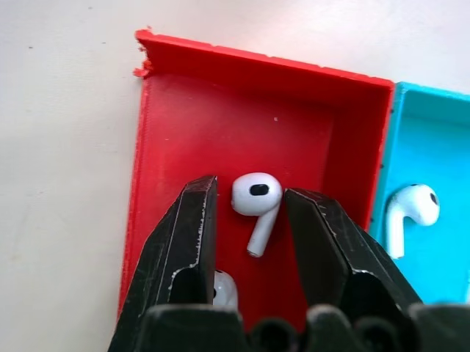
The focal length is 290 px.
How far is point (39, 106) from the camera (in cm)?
10.3
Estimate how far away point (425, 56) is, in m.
0.12
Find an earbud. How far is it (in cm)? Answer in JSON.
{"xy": [415, 202], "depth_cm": 10.4}
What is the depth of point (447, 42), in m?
0.12
